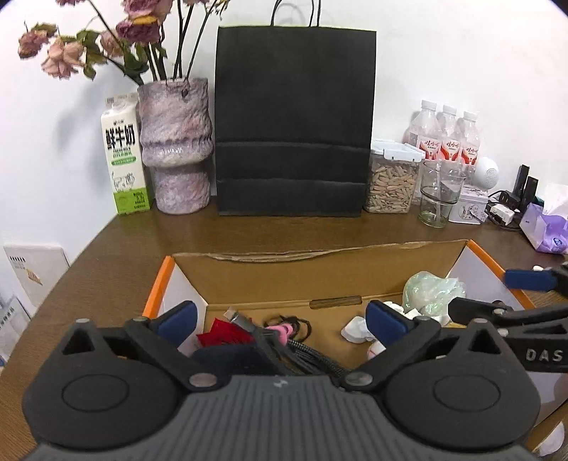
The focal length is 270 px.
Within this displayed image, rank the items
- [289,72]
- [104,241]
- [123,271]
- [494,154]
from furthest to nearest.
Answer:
[494,154] > [104,241] > [289,72] > [123,271]

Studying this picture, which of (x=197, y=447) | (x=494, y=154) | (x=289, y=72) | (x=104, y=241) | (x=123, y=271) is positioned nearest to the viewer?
(x=197, y=447)

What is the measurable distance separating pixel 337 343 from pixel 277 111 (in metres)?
0.339

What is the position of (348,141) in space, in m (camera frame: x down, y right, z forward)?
(-0.156, 0.107, 0.403)

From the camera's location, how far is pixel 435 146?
458 millimetres

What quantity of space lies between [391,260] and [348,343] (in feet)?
0.312

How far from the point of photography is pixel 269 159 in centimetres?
42.0

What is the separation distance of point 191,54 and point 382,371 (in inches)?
21.37

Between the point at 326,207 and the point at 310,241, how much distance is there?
8.8 centimetres

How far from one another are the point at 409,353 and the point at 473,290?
25.2 cm

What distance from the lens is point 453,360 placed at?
58mm

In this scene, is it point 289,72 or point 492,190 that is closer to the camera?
point 289,72

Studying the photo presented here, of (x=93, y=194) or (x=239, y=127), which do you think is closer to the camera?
(x=239, y=127)

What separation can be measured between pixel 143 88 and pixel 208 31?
17.7cm

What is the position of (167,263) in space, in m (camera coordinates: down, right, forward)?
(0.023, -0.101, 0.217)

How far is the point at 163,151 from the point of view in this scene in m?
0.388

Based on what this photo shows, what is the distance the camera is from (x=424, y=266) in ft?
0.891

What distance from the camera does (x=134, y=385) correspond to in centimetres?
5.0

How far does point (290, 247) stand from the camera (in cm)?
38.6

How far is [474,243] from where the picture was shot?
0.252 m

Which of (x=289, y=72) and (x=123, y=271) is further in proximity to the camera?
(x=289, y=72)

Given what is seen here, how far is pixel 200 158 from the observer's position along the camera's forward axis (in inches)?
16.51

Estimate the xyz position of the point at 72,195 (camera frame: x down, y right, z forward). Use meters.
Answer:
(-0.114, -0.564, 0.545)
